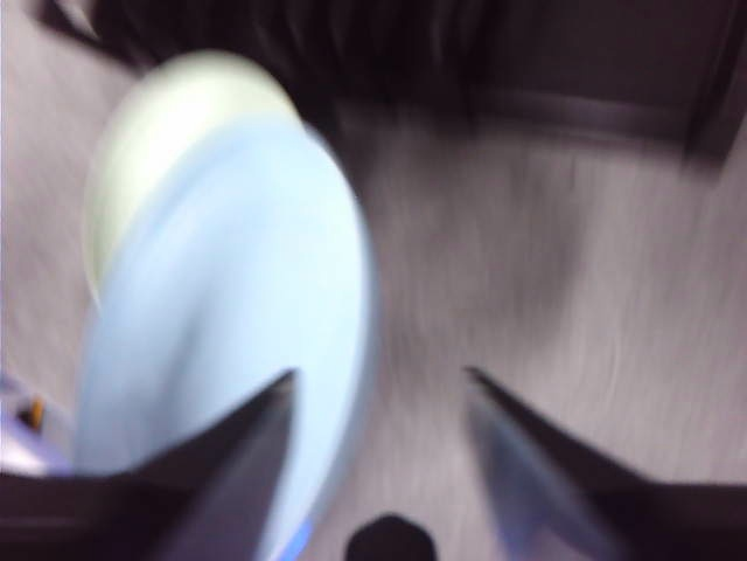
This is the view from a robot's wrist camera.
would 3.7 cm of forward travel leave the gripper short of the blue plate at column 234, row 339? Yes.
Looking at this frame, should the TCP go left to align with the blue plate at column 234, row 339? Yes.
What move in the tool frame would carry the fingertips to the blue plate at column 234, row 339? Left: 6.6 cm, then down: 3.7 cm, then forward: 9.3 cm.
